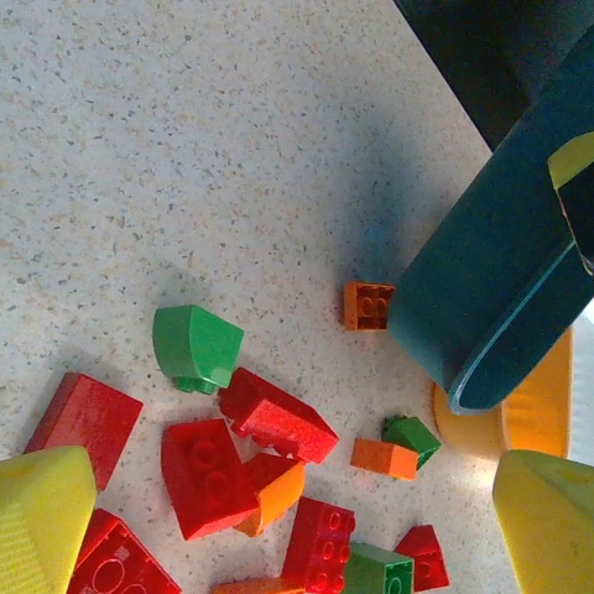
- How deep is the orange brick located at [366, 303] relative to the fingertips, in the gripper's pointing direction? Tell me briefly.
- 21.9 cm more.
- does the gripper need to shift left to line up with the orange brick located at [366, 303]
- No
- Which way must you shift to be aligned with the green curved brick located at [196, 347]: left or right? Tell me briefly.
- Left for the green curved brick located at [196, 347].
- From this vantage point, how far off is the green curved brick located at [196, 347]? Tell me briefly.
- Maybe 21.1 cm.
